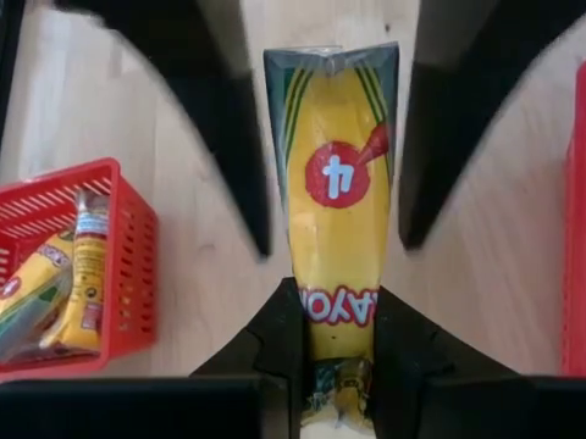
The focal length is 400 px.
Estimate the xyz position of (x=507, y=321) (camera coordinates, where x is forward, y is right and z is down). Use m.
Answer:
(0.186, 0.101, 0.048)

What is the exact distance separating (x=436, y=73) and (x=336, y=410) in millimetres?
76

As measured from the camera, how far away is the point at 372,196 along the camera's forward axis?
0.278 feet

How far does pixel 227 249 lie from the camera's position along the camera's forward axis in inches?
9.57

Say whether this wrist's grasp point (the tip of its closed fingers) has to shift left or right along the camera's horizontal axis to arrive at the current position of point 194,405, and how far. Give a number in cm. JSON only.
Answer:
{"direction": "left", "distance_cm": 1.8}

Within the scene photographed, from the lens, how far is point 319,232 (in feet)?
0.27

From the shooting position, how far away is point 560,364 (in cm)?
17.5

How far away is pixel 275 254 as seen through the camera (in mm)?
232

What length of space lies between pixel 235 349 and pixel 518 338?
0.17 m

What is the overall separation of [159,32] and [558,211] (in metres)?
0.20

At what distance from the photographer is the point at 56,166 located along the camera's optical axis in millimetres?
311

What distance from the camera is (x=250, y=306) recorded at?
0.23 meters

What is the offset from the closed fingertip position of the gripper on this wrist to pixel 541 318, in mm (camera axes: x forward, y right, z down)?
(73, 106, 26)

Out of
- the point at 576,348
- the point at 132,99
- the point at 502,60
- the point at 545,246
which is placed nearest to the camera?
the point at 502,60

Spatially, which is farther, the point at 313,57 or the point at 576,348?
the point at 576,348

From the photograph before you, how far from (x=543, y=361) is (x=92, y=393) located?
20.0 centimetres

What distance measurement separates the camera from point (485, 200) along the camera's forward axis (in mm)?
206

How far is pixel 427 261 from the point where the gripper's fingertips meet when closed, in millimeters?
114

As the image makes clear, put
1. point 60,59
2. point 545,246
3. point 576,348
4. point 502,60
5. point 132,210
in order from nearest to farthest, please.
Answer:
1. point 502,60
2. point 576,348
3. point 545,246
4. point 132,210
5. point 60,59

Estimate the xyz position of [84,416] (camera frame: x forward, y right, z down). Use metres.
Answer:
(0.036, -0.019, 0.018)

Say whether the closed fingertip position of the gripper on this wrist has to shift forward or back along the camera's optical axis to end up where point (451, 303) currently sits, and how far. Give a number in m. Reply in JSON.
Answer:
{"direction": "forward", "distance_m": 0.087}

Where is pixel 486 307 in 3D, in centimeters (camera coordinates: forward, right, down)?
(19.1, 9.4, 4.3)

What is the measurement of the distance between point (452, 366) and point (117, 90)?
328mm

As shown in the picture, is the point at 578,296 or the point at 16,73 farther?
the point at 16,73

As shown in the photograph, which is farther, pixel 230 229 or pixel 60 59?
pixel 60 59

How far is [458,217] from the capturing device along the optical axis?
207 mm

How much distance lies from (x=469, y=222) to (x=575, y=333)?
82 millimetres
